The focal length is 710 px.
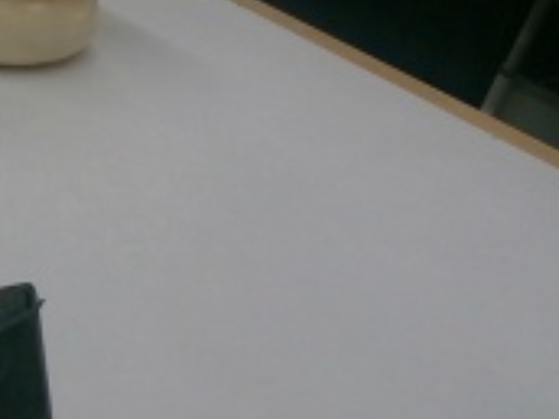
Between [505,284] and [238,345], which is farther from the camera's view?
[505,284]

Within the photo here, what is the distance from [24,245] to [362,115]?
0.751 ft

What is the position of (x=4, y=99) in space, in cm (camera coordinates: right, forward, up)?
(-11.4, 30.2, 4.5)

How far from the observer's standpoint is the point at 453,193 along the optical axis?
1.172ft

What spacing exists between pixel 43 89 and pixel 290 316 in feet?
0.531

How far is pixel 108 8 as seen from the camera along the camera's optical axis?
1.414 ft

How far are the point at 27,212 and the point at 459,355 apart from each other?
0.518 feet

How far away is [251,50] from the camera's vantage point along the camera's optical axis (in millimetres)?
445

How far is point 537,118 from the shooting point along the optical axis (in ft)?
5.803

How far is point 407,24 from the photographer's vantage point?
69.56 inches

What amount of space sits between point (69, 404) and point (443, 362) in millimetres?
127

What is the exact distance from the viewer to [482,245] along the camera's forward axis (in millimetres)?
321

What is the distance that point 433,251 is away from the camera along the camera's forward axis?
302 mm

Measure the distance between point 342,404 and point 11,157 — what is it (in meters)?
0.153

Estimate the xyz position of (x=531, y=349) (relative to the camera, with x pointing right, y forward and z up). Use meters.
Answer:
(0.096, 0.263, -0.053)

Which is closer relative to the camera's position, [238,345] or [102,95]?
[238,345]

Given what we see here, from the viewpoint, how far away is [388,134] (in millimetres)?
394

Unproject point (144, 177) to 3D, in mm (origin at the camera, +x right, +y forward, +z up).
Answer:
(-53, 283, 12)

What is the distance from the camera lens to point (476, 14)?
5.543 ft

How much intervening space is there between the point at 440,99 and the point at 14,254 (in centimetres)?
39.4

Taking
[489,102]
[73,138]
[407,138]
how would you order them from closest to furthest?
1. [73,138]
2. [407,138]
3. [489,102]

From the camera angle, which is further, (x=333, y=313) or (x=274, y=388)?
(x=333, y=313)

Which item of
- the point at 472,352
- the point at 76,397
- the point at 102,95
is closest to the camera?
the point at 76,397
